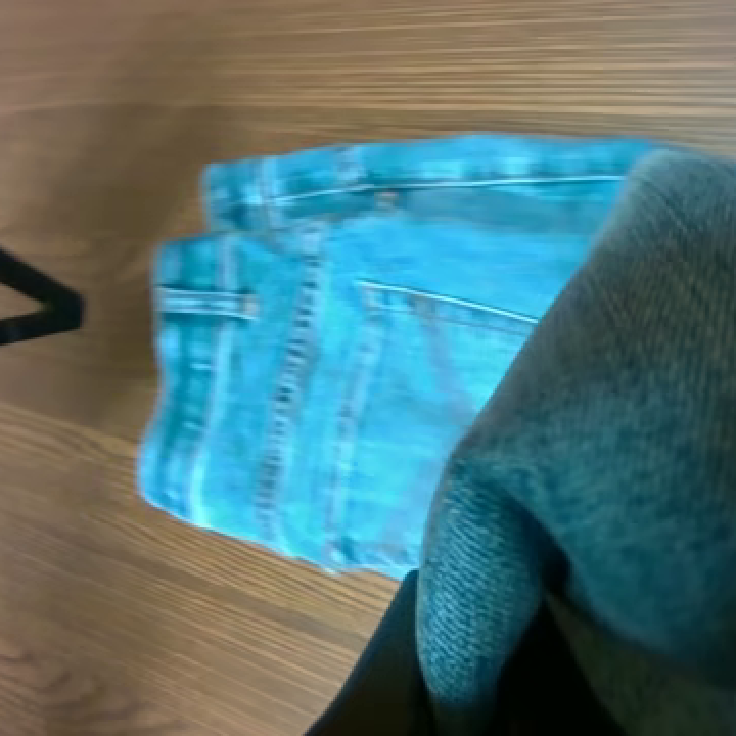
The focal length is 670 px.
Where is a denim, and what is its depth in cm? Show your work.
Position in the image: (352, 305)
Endpoints: (217, 531), (442, 139)
Apparent size = √((442 - 217)² + (531 - 139)²) = 452 px
Physical size ≈ 23.4 cm
Distance = focal length × physical size / apparent size = 670 × 23.4 / 452 = 34.7 cm
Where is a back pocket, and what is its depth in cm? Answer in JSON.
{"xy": [438, 344], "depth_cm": 32.3}
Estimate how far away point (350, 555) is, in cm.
32.9
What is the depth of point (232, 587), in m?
0.392
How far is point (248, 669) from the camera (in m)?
0.387
